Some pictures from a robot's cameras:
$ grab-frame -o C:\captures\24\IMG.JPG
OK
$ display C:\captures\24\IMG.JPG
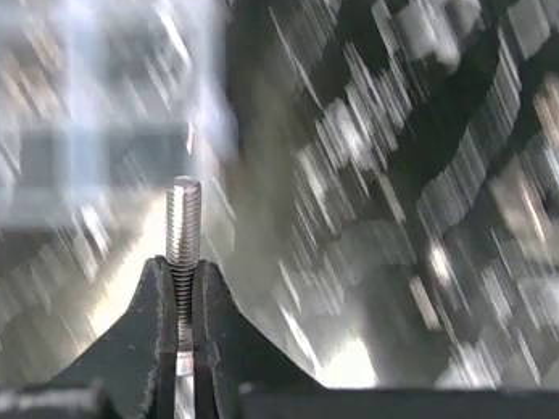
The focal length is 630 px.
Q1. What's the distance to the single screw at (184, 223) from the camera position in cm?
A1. Looks like 13.0cm.

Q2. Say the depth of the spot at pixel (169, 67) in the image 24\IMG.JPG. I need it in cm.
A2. 31.0cm or so.

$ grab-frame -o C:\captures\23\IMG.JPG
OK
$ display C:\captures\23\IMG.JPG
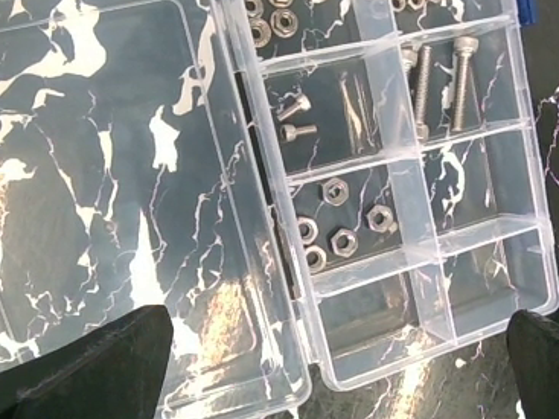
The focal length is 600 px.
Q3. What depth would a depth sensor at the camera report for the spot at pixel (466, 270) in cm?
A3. Looks like 32.4cm.

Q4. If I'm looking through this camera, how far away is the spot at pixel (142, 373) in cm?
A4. The spot at pixel (142, 373) sits about 13.1cm away.

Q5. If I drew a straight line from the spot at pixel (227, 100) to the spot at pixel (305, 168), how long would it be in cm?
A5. Somewhere around 4.9cm.

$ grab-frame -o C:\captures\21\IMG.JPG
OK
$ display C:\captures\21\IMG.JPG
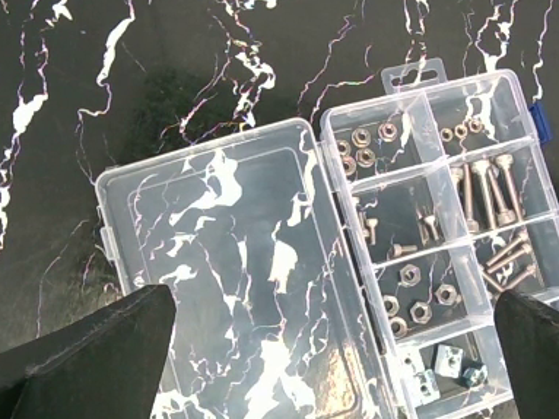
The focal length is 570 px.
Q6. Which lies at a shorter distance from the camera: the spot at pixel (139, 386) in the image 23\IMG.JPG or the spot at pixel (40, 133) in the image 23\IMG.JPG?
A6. The closer one is the spot at pixel (139, 386) in the image 23\IMG.JPG.

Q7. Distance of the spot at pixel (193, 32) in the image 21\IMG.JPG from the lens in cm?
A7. About 38.5cm from the camera.

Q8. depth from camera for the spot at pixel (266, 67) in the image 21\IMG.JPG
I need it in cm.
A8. 38.5cm.

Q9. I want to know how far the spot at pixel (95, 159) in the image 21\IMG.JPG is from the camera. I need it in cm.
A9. It's 36.7cm away.

